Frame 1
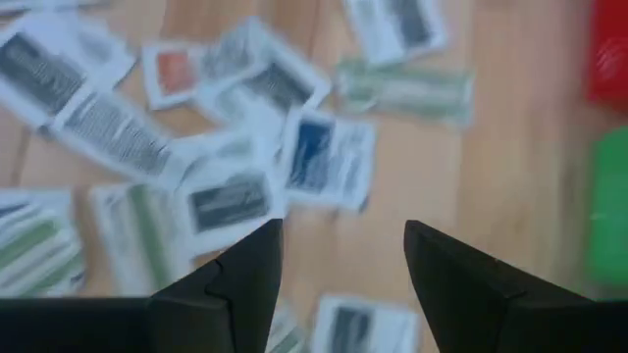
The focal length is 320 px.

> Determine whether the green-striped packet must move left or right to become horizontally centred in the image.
left
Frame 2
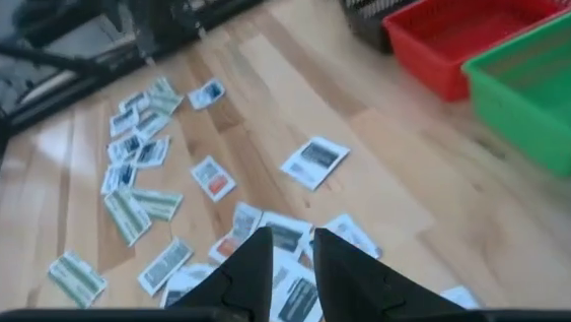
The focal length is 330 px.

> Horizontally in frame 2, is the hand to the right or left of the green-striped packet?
right
